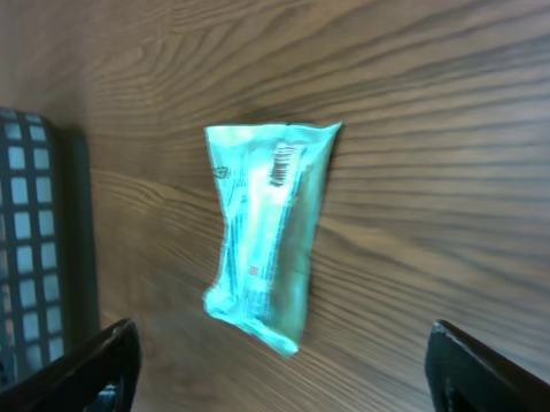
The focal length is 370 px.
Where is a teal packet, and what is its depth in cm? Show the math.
Position in the image: (270, 157)
Edge pixels: (270, 345), (273, 124)
Apparent size = √((273 − 270)² + (345 − 124)²) = 221 px
Physical size ≈ 12.3 cm
Depth = focal length × physical size / apparent size = 370 × 12.3 / 221 = 20.6 cm
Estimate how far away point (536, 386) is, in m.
0.061
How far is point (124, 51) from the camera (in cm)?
36.7
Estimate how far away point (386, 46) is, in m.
0.181
